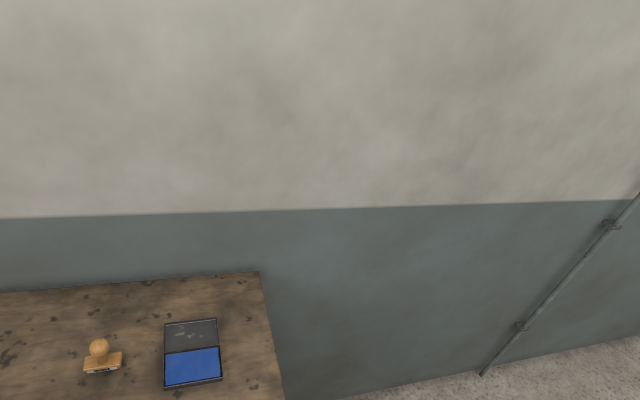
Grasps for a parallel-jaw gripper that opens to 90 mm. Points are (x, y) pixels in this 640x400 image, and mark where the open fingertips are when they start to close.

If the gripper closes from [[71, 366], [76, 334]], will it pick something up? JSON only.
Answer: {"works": false, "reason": "misses"}

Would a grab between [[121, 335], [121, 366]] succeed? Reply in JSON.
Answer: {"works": false, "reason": "misses"}

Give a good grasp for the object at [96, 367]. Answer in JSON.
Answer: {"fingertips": [[85, 353], [115, 347]]}

